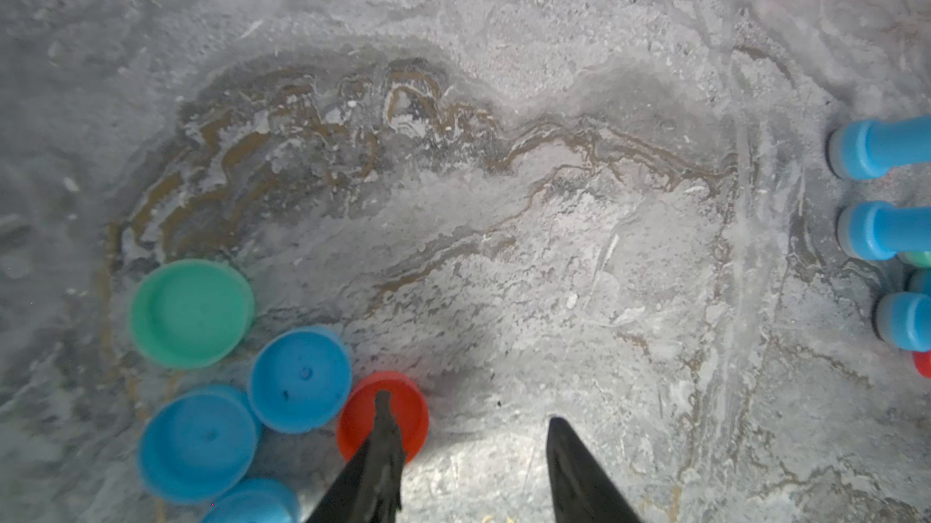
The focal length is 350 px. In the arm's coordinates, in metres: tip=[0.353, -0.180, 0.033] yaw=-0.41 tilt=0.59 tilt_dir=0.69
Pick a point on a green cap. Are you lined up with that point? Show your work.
Green cap: pixel (194, 300)
Where the gripper would land: (454, 405)
Gap right in the picture ≈ -0.072 m
Gap up in the picture ≈ 0.035 m
Picture right, in the arm's axes = (cos(yaw), sin(yaw)) = (cos(-0.41), sin(-0.41)) = (0.917, -0.399)
Picture up, in the arm's axes = (-sin(yaw), cos(yaw)) = (0.399, 0.917)
Move = gap right × picture right + gap up × picture up = -0.072 × (0.917, -0.399) + 0.035 × (0.399, 0.917) = (-0.052, 0.061) m
New position = tip + move = (0.353, -0.180) + (-0.052, 0.061) = (0.301, -0.119) m
Length of the move = √((-0.052)² + 0.061²) = 0.080 m
Lined up (within 0.02 m)? 0.080 ≥ 0.02, so no
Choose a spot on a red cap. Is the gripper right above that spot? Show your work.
Red cap: pixel (409, 409)
Where the gripper would land: (454, 405)
Gap right in the picture ≈ -0.015 m
Gap up in the picture ≈ 0.002 m
Picture right, in the arm's axes = (cos(yaw), sin(yaw)) = (cos(-0.41), sin(-0.41)) = (0.917, -0.399)
Picture up, in the arm's axes = (-sin(yaw), cos(yaw)) = (0.399, 0.917)
Move = gap right × picture right + gap up × picture up = -0.015 × (0.917, -0.399) + 0.002 × (0.399, 0.917) = (-0.013, 0.008) m
New position = tip + move = (0.353, -0.180) + (-0.013, 0.008) = (0.340, -0.172) m
Length of the move = √((-0.013)² + 0.008²) = 0.015 m
Lined up (within 0.02 m)? 0.015 < 0.02, so yes
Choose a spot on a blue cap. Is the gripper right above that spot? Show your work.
Blue cap: pixel (201, 437)
Where the gripper would land: (454, 405)
Gap right in the picture ≈ -0.070 m
Gap up in the picture ≈ 0.001 m
Picture right, in the arm's axes = (cos(yaw), sin(yaw)) = (cos(-0.41), sin(-0.41)) = (0.917, -0.399)
Picture up, in the arm's axes = (-sin(yaw), cos(yaw)) = (0.399, 0.917)
Move = gap right × picture right + gap up × picture up = -0.070 × (0.917, -0.399) + 0.001 × (0.399, 0.917) = (-0.064, 0.029) m
New position = tip + move = (0.353, -0.180) + (-0.064, 0.029) = (0.289, -0.151) m
Length of the move = √((-0.064)² + 0.029²) = 0.070 m
Lined up (within 0.02 m)? 0.070 ≥ 0.02, so no
